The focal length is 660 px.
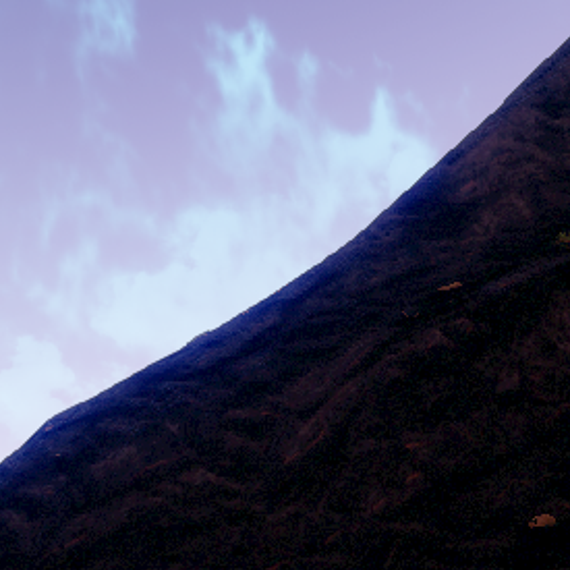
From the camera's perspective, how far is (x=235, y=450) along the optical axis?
8263 mm

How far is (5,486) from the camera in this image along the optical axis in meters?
9.84

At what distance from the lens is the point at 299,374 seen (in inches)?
354

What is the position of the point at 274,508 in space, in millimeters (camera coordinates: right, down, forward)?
(-71, 2397, 7047)

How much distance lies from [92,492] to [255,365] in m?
2.67

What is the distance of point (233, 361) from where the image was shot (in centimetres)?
1032

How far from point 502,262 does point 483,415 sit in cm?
344

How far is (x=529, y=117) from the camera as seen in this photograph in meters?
11.7

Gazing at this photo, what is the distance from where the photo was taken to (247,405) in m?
9.02

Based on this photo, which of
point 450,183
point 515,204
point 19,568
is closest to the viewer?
point 19,568

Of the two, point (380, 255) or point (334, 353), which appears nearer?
point (334, 353)

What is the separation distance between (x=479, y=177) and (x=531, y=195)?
1.09 meters

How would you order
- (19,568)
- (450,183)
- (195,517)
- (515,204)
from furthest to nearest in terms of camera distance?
(450,183) > (515,204) > (19,568) > (195,517)

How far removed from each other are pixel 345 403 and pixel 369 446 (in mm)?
867

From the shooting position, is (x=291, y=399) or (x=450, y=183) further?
(x=450, y=183)

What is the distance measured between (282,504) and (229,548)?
2.24 feet

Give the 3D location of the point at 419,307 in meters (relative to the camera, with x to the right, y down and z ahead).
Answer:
(1.85, 0.32, 8.73)

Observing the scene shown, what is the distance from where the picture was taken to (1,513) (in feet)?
30.5

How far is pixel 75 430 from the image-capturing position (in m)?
10.5

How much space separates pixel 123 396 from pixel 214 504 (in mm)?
3763

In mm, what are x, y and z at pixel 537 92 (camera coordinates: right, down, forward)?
(4746, -3582, 11971)

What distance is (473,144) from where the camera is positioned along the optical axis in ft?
39.3

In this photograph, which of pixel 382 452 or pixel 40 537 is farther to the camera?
pixel 40 537
